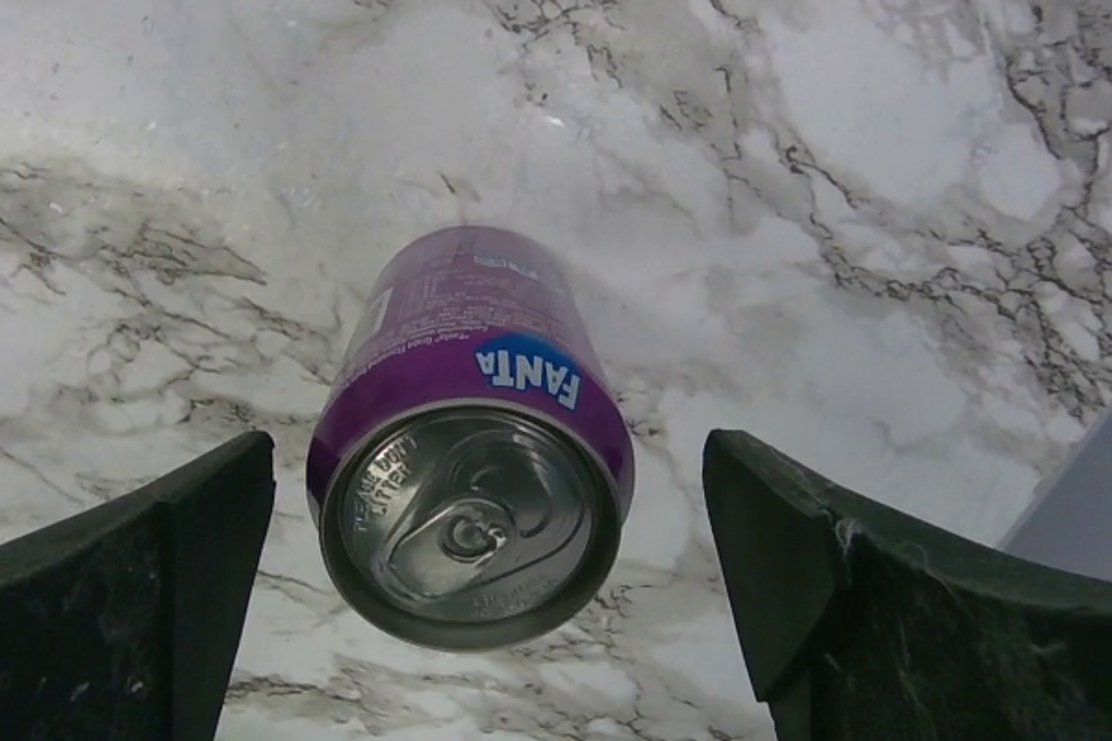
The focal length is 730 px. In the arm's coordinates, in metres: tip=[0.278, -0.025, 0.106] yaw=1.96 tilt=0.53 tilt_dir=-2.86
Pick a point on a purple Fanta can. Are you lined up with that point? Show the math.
Purple Fanta can: pixel (471, 454)
Going straight down, the gripper lands at: (489, 441)
Error right in the image ≈ -0.004 m
Error up in the image ≈ 0.008 m
Image right, in the arm's axes = (cos(yaw), sin(yaw)) = (cos(1.96), sin(1.96)) = (-0.379, 0.925)
Image up, in the arm's axes = (-sin(yaw), cos(yaw)) = (-0.925, -0.379)
Move = error right × image right + error up × image up = -0.004 × (-0.379, 0.925) + 0.008 × (-0.925, -0.379) = (-0.006, -0.007) m
Target = tip + move = (0.278, -0.025) + (-0.006, -0.007) = (0.272, -0.032) m
Length of the move = √((-0.006)² + (-0.007)²) = 0.009 m
Lined up (within 0.02 m)? 0.009 < 0.02, so yes
